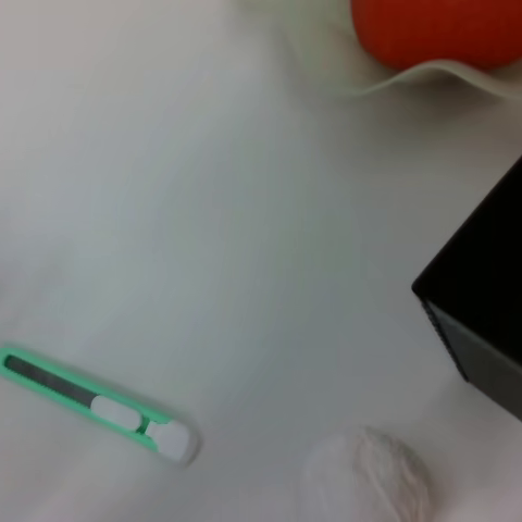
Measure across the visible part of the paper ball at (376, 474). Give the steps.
Real size: about 4.7 cm
Edge pixels: (301, 474), (426, 474)
Size in pixels = 426 - 301 = 125 px
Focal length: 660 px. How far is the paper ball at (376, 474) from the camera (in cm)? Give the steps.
Depth = focal length * real size / size in pixels = 660 * 4.7 / 125 = 24.8 cm
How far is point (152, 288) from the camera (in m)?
0.323
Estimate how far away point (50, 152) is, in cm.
38.9
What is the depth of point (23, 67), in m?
0.427
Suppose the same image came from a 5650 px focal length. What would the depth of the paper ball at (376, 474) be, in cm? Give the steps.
Depth = focal length * real size / size in pixels = 5650 * 4.7 / 125 = 212.4 cm
